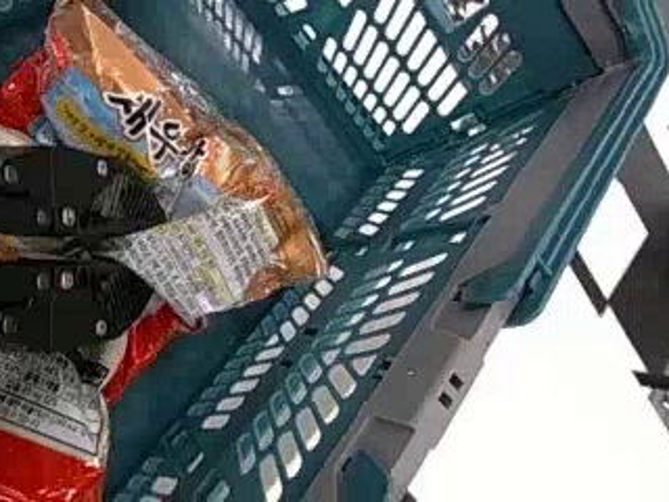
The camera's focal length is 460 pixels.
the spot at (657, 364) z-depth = 1.83 m
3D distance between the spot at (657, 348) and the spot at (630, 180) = 0.66 m
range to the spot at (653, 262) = 1.86 m
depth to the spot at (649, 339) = 1.81 m
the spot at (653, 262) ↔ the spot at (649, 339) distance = 0.30 m
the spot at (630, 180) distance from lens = 1.82 m
